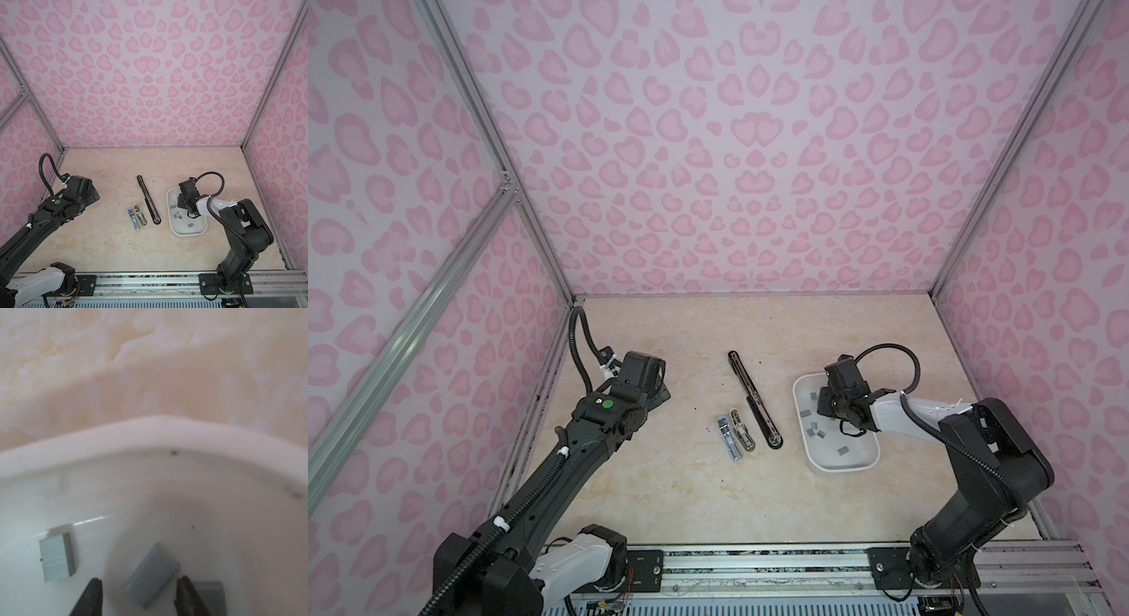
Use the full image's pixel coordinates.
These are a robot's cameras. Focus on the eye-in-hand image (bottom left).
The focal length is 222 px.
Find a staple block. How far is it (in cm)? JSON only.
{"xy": [150, 576], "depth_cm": 9.8}
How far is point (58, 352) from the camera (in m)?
0.121
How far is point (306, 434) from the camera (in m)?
0.098
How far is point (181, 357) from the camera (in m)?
0.111
